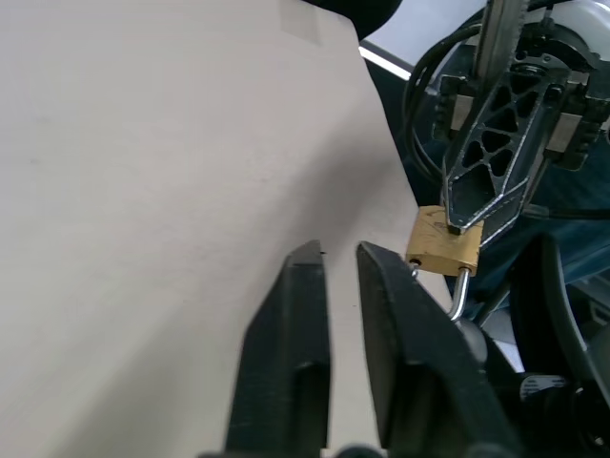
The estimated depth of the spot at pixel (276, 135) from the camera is 33.3 centimetres.
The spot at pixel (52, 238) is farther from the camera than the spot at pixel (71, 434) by 4.4 centimetres.
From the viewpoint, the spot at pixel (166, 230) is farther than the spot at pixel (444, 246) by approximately 10.6 centimetres.
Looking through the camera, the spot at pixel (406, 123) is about 23.2 centimetres away.
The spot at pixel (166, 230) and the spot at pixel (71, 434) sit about 11.4 centimetres from each other.
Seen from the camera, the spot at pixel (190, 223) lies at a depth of 23.9 centimetres.
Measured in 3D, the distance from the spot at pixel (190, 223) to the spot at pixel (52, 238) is 7.4 centimetres.
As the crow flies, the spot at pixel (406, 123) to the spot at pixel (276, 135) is 13.5 centimetres.
